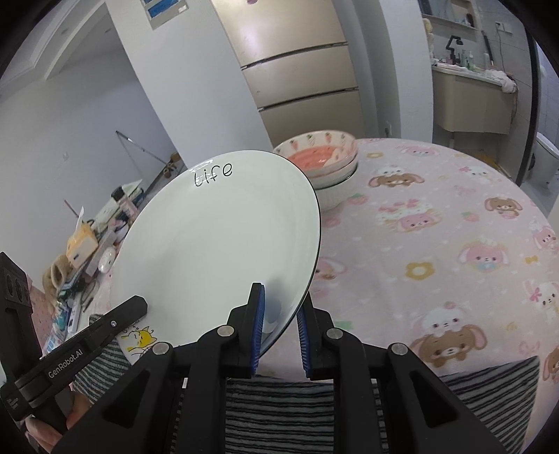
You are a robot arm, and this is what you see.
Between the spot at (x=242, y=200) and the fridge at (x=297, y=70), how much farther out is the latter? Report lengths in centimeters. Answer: 58.2 cm
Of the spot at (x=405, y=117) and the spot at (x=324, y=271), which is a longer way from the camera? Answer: the spot at (x=405, y=117)
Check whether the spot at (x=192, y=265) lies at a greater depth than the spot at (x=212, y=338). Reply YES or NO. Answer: YES
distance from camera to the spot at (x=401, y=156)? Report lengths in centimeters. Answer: 34.4 cm
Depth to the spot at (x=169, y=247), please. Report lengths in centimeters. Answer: 19.3 cm
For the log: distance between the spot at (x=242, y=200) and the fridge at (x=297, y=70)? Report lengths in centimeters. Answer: 94.0 cm
